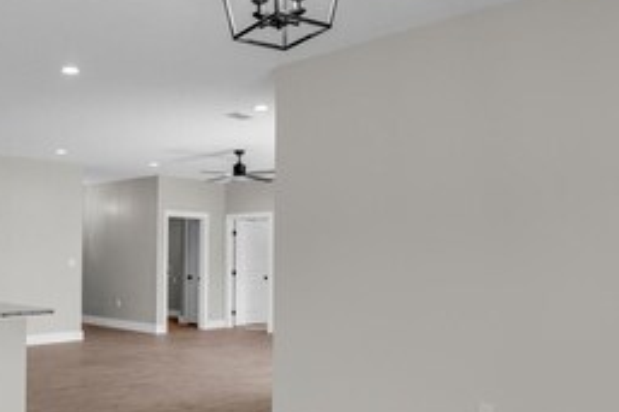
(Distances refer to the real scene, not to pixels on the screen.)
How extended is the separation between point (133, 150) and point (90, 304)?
455 cm

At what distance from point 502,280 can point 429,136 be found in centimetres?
96

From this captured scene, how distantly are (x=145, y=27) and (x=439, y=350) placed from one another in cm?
265

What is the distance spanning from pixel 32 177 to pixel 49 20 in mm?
5770

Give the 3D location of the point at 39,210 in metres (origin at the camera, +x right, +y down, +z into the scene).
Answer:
(-3.95, 0.05, 9.06)

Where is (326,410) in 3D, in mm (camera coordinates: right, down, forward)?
(75, 1408, 4631)

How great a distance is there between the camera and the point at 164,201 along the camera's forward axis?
35.4ft

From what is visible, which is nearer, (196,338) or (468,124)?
(468,124)

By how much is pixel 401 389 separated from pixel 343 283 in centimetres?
77

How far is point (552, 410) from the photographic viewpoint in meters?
3.88

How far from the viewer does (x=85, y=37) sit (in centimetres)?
414

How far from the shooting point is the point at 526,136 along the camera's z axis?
407cm

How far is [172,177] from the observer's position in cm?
1092

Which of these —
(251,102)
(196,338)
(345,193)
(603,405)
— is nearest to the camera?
(603,405)

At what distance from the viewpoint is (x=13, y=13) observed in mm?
3633

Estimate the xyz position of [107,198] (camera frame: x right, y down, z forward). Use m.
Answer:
(-3.73, -0.15, 11.63)

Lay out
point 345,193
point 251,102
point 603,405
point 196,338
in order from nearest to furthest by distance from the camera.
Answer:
point 603,405
point 345,193
point 251,102
point 196,338

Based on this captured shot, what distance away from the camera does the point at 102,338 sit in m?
9.61

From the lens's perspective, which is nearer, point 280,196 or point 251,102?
point 280,196

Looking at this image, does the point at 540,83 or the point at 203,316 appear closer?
the point at 540,83

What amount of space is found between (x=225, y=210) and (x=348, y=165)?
742cm

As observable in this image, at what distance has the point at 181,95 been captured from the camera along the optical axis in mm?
5694

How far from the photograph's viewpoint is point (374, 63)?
4611mm
